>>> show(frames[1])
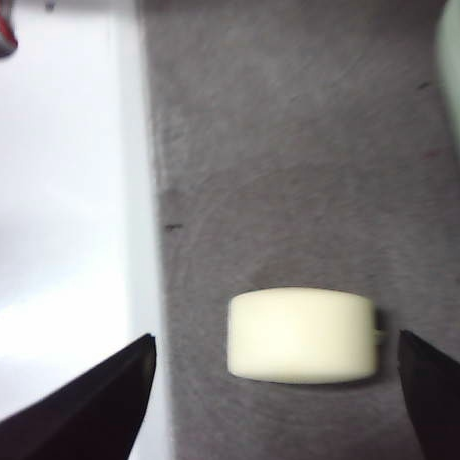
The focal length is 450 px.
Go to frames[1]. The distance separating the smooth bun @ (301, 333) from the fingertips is 4.7 cm.
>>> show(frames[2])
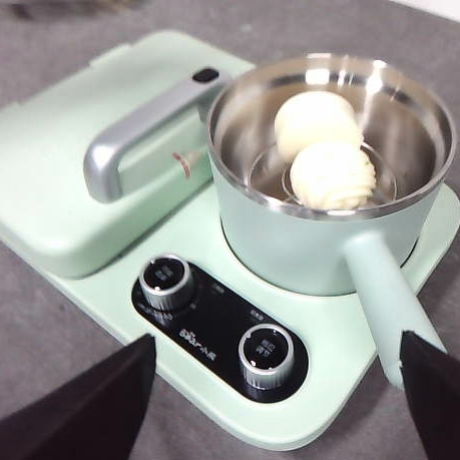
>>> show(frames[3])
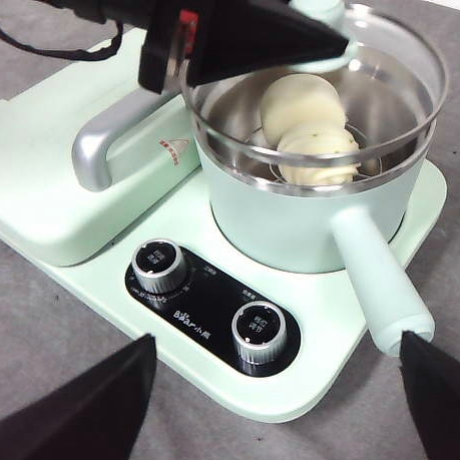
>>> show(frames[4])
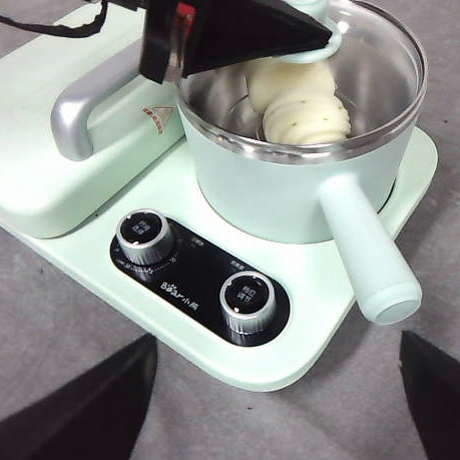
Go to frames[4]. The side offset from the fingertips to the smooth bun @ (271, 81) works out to 0.4 cm to the left.
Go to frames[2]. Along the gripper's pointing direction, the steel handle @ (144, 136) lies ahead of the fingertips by 20.9 cm.
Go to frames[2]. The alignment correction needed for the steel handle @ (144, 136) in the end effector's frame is 9.1 cm to the left and 2.6 cm up.
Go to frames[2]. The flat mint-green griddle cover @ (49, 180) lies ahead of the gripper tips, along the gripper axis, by 21.5 cm.
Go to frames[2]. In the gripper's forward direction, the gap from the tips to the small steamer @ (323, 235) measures 13.4 cm.
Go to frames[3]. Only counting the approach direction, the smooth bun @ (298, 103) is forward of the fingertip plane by 22.6 cm.
